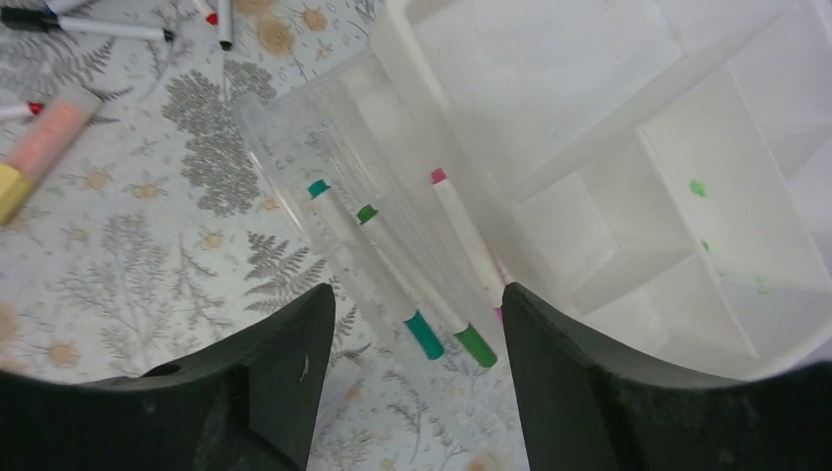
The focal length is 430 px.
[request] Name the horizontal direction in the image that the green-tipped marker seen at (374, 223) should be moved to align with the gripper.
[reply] Right.
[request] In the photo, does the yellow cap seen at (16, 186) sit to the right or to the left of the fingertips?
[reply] Left.
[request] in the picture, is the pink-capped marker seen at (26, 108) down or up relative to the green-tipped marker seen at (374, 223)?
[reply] Up.
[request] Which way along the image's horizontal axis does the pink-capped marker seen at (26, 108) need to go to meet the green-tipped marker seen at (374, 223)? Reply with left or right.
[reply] Right.
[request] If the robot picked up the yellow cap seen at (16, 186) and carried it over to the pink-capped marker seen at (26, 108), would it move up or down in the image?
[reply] Up.
